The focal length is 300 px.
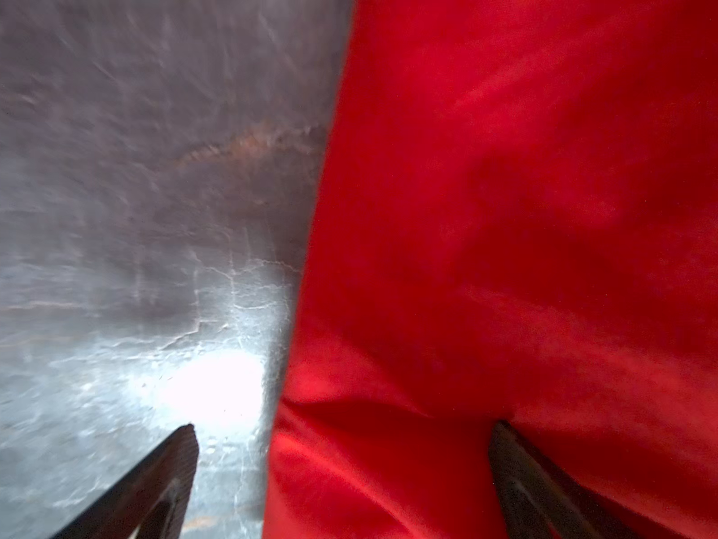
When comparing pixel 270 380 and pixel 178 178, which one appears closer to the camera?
pixel 178 178

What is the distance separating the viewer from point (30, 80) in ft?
0.309

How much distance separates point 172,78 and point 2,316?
0.102 meters

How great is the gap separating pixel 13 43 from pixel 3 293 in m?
0.079

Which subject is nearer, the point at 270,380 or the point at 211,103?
the point at 211,103

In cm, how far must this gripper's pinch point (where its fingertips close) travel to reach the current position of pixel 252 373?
6.4

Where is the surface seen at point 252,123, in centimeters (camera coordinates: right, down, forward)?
(-4.4, -5.5, 12.0)

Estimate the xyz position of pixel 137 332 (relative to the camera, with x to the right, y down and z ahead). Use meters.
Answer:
(-0.091, 0.024, 0.119)

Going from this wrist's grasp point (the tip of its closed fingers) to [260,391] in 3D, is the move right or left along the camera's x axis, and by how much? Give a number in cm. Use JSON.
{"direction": "left", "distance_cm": 4.2}

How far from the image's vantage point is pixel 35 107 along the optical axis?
9.6 centimetres

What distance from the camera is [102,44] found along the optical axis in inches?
3.90

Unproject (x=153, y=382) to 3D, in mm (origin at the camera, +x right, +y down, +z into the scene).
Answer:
(-88, 45, 125)

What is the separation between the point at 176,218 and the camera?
11.7cm

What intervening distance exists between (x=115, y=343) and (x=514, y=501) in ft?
0.485

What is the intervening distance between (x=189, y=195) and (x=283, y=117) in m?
0.048

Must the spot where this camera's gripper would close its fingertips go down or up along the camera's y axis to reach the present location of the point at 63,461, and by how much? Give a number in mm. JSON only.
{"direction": "down", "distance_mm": 24}

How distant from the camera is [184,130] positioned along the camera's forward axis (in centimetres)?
11.2

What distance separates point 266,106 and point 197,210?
49mm

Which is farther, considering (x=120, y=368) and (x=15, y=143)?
(x=120, y=368)

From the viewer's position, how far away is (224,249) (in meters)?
0.126

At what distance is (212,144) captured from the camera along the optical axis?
117 millimetres

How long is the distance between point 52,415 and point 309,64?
168 mm

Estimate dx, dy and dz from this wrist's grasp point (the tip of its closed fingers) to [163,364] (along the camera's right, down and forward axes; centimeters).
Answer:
(-7.8, -1.2, 3.1)

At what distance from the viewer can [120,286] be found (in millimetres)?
114

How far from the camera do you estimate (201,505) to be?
0.144 metres
